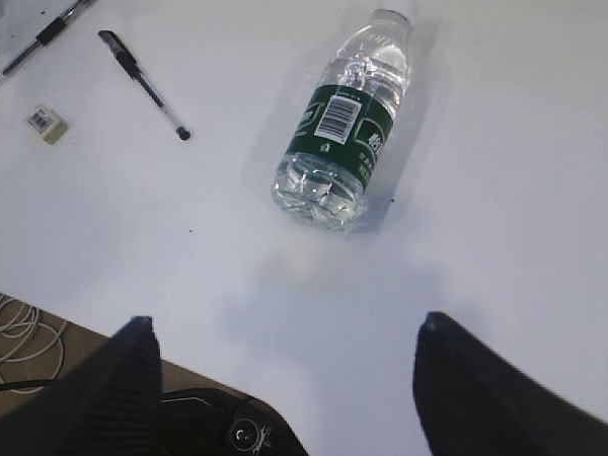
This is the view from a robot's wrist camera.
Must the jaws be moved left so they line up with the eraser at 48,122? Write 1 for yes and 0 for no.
1
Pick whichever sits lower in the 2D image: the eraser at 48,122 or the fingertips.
In the 2D image, the fingertips appear lower than the eraser at 48,122.
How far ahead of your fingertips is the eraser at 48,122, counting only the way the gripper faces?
The eraser at 48,122: 34.0 cm.
